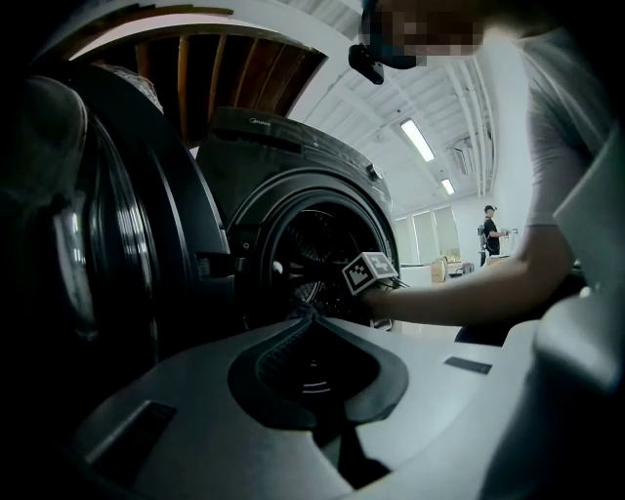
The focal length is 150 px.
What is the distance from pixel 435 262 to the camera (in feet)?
11.555

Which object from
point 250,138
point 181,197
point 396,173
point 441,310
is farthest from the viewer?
point 396,173

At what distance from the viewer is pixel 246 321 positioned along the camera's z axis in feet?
0.622

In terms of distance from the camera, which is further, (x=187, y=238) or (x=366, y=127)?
(x=366, y=127)

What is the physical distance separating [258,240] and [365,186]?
0.340 metres

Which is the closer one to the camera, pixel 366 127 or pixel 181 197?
pixel 181 197

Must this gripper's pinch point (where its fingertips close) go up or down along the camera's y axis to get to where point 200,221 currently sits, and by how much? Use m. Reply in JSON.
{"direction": "up", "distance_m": 0.080}

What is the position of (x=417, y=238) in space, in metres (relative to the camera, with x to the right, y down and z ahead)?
(4.251, -0.316, 5.047)

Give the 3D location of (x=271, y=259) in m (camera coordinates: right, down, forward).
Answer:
(-0.062, 0.021, 0.239)

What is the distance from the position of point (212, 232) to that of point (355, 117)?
2.620 m

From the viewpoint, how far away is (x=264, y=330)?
89mm

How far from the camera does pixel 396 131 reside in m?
1.692

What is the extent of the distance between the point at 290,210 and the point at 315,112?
6.696ft

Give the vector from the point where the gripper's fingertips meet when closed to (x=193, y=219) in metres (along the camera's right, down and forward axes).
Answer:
(-0.125, -0.081, 0.017)

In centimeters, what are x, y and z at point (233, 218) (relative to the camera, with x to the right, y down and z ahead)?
(-11.8, -4.5, 21.4)

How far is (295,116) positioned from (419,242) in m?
5.818

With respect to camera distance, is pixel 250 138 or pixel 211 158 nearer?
pixel 211 158

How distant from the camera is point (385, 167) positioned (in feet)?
9.473

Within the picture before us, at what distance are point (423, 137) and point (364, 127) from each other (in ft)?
3.014

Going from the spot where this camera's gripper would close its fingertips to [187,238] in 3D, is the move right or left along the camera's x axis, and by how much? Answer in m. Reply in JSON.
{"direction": "left", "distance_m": 0.127}

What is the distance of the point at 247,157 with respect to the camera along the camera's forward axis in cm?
23.4

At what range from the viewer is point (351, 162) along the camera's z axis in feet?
1.245

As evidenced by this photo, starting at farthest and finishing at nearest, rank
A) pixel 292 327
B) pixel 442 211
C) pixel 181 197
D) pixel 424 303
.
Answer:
pixel 442 211
pixel 424 303
pixel 181 197
pixel 292 327

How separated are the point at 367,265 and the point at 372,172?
341mm

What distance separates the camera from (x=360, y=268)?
0.281m

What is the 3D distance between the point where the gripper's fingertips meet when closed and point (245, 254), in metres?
0.160

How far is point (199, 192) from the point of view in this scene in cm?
13.3
